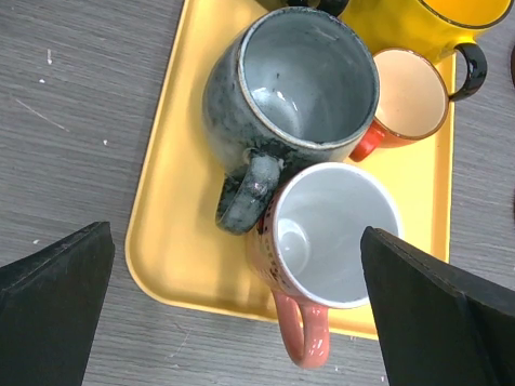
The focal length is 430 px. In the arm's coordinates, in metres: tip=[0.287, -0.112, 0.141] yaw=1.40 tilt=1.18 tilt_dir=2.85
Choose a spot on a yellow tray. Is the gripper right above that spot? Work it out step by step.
Yellow tray: at (183, 262)
Where the gripper would land: (180, 263)
Offset right in the picture: about 0.002 m
Offset up in the picture: about 0.000 m
Picture right, in the arm's axes = (cos(yaw), sin(yaw)) = (cos(1.40), sin(1.40)) = (0.170, 0.985)
Picture up, in the arm's axes = (-sin(yaw), cos(yaw)) = (-0.985, 0.170)
Move = offset right * picture right + offset up * picture up = 0.002 * (0.170, 0.985) + 0.000 * (-0.985, 0.170) = (0.000, 0.002) m
New position = tip + move = (0.287, -0.112) + (0.000, 0.002) = (0.287, -0.110) m
Distance to move = sqrt(0.000^2 + 0.002^2) = 0.002 m
Lined up (within 0.02 m)? 0.002 < 0.02, so yes
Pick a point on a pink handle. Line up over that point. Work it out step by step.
Pink handle: at (308, 343)
Where the gripper would land: (180, 263)
Offset right in the picture: about 0.052 m
Offset up in the picture: about -0.043 m
Picture right, in the arm's axes = (cos(yaw), sin(yaw)) = (cos(1.40), sin(1.40)) = (0.170, 0.985)
Picture up, in the arm's axes = (-sin(yaw), cos(yaw)) = (-0.985, 0.170)
Move = offset right * picture right + offset up * picture up = 0.052 * (0.170, 0.985) + (-0.043) * (-0.985, 0.170) = (0.051, 0.044) m
New position = tip + move = (0.287, -0.112) + (0.051, 0.044) = (0.338, -0.068) m
Distance to move = sqrt(0.051^2 + 0.044^2) = 0.067 m
Lined up before the move (within 0.02 m)? 0.067 >= 0.02, so no
